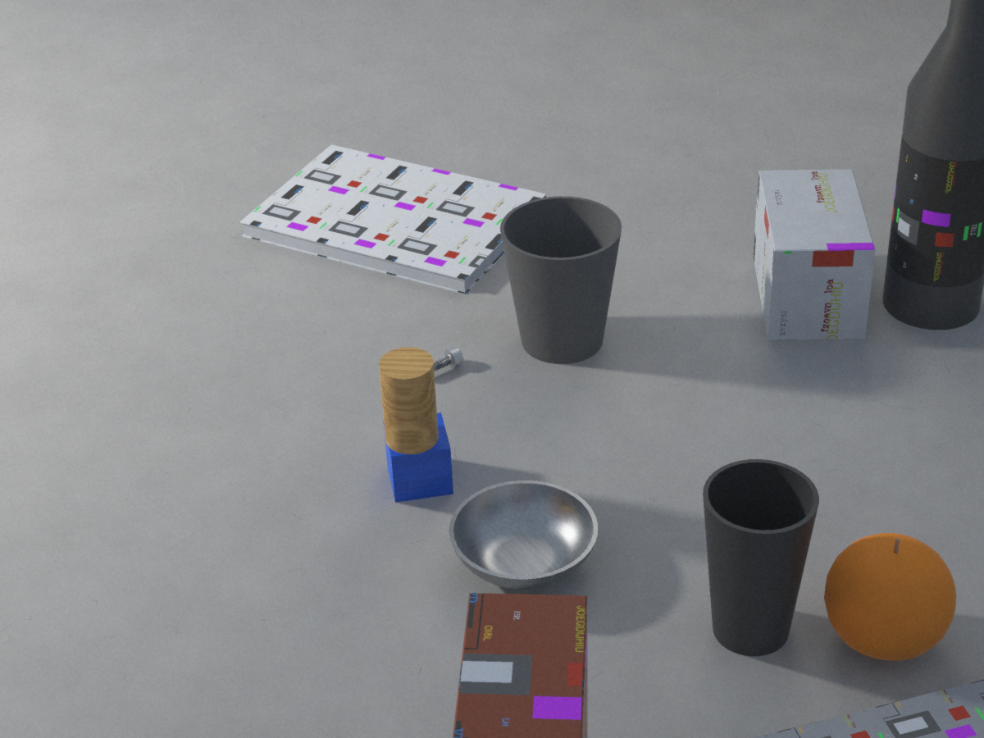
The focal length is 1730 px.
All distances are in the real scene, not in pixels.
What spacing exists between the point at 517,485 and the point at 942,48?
440 millimetres

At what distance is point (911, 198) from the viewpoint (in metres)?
1.30

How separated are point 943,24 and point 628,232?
1.724ft

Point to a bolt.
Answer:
(449,359)

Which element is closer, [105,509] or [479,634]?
[479,634]

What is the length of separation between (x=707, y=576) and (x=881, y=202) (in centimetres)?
50.7

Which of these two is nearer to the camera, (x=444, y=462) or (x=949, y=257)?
(x=444, y=462)

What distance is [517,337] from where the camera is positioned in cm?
136.0

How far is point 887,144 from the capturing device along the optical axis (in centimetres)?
158.9

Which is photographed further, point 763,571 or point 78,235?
point 78,235

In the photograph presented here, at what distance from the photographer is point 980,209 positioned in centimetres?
128.9

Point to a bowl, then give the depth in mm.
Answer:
[523, 534], 1166 mm

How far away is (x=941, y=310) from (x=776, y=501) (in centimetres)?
34.9

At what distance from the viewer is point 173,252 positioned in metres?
1.48

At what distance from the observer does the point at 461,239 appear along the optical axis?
1.45m

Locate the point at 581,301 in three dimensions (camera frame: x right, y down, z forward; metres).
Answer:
(0.067, -0.050, 1.288)

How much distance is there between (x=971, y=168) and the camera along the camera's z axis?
1.26m

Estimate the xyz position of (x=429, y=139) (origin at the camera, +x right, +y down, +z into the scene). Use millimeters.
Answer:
(-59, -216, 1627)

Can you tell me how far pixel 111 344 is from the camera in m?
1.37
